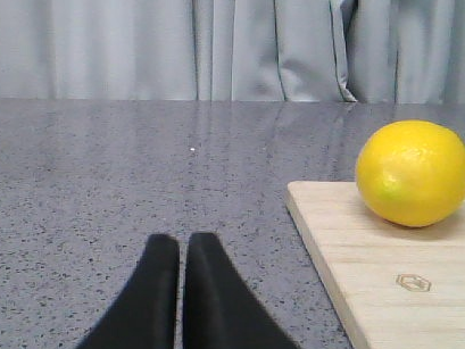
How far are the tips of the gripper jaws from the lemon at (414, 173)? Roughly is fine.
25 cm
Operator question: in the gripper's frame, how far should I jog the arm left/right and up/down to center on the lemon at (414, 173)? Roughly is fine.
14 cm right; 8 cm down
